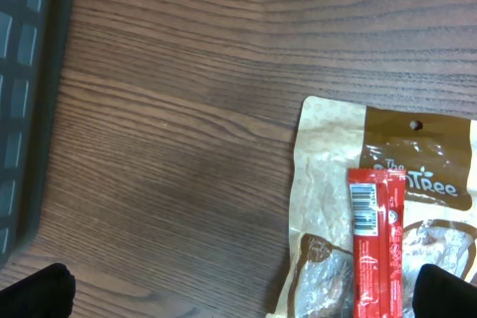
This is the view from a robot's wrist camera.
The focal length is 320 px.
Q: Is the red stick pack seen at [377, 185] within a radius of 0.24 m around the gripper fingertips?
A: Yes
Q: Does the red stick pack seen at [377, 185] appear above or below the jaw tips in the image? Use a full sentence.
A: In the image, the red stick pack seen at [377, 185] is above the jaw tips.
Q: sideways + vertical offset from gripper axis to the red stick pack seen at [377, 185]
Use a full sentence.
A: To center the red stick pack seen at [377, 185] on the tool axis, the gripper moves 0.088 m right and 0.027 m down.
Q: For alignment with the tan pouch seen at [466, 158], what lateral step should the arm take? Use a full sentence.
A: The lateral move that lines the hand up with the tan pouch seen at [466, 158] is 0.150 m right.
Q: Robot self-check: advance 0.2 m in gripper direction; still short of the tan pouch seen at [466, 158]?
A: No
